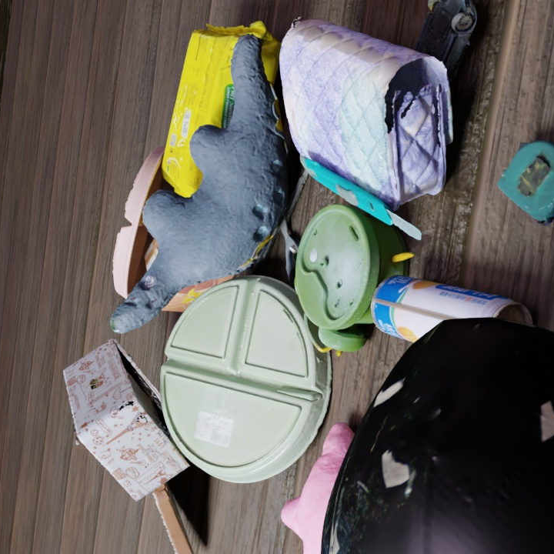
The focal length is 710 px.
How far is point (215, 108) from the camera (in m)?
0.84
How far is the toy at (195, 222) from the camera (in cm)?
78.4
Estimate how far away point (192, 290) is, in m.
0.91
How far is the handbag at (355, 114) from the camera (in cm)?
63.6
